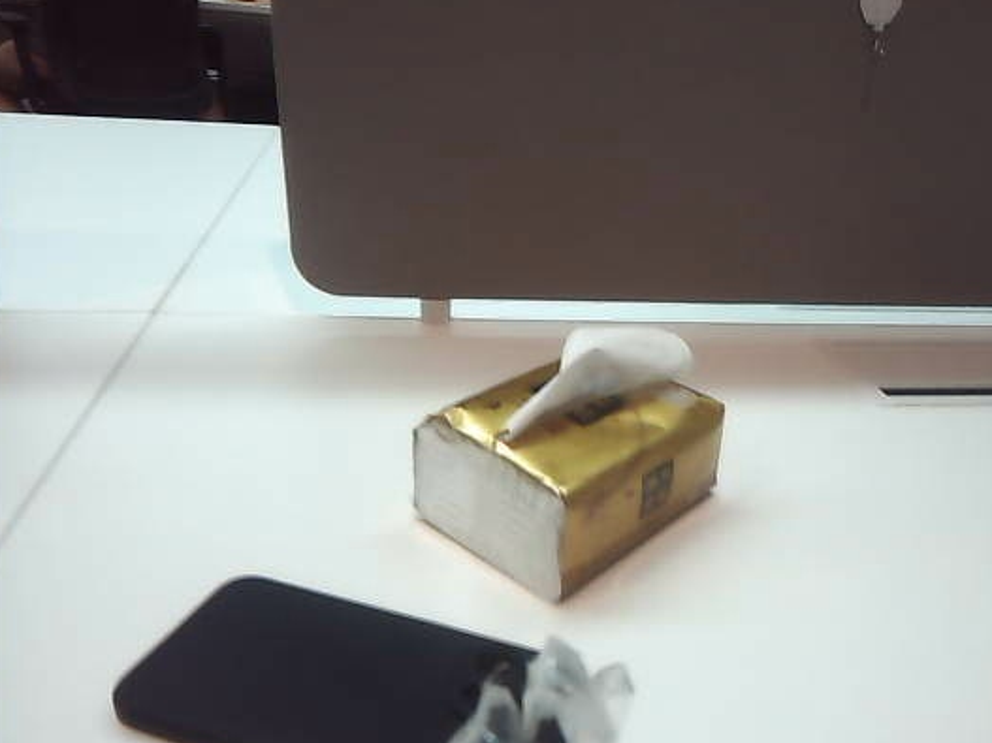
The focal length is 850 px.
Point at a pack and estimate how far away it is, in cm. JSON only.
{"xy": [571, 476], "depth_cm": 37.5}
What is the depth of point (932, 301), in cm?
74.3
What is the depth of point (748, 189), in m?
0.66
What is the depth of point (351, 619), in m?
0.35
